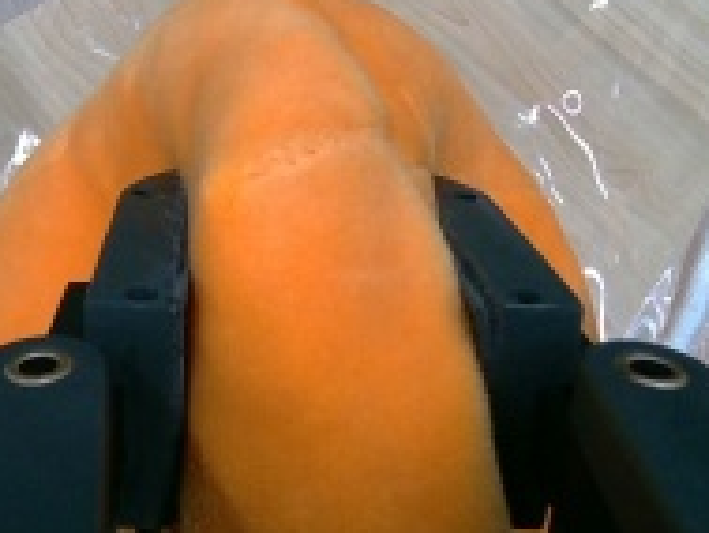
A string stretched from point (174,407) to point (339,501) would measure 0.02 m.
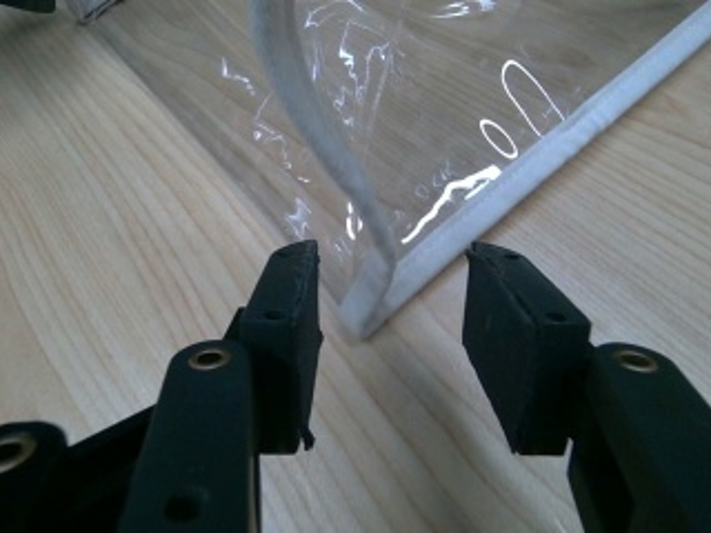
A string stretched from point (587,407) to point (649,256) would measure 0.09 m.
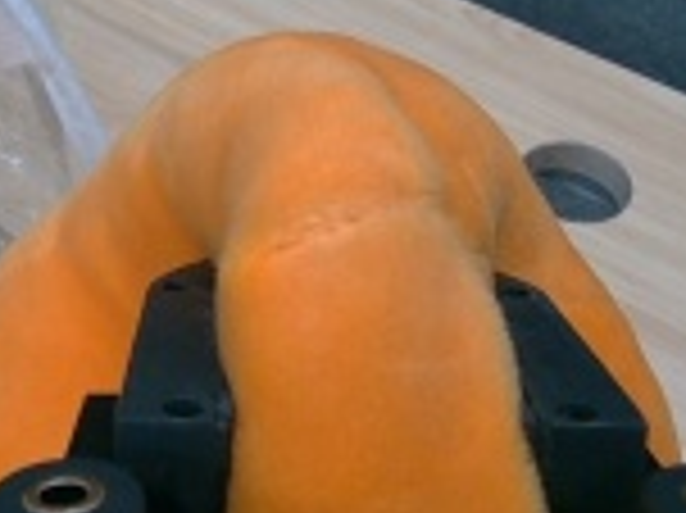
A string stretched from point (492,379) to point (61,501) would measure 0.04 m.
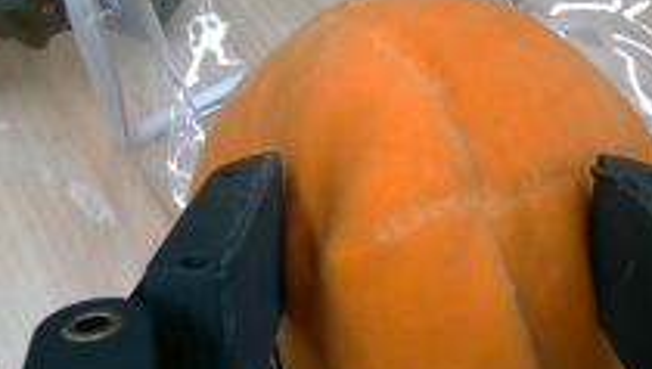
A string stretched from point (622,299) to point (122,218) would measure 0.24 m.
